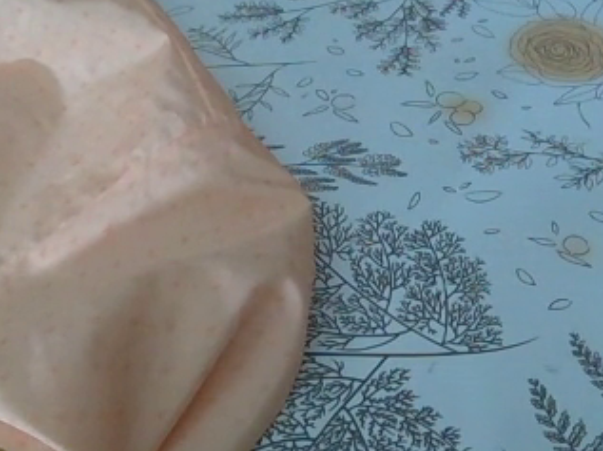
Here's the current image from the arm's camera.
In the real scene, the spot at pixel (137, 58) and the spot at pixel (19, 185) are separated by 0.052m, point to point.
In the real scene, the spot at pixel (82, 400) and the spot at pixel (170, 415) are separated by 0.020m, point to point.
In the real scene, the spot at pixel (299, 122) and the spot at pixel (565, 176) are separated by 0.090m, point to point.
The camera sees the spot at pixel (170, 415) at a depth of 0.171m.
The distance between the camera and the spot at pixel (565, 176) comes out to 0.226m.
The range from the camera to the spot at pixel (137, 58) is 0.232m.
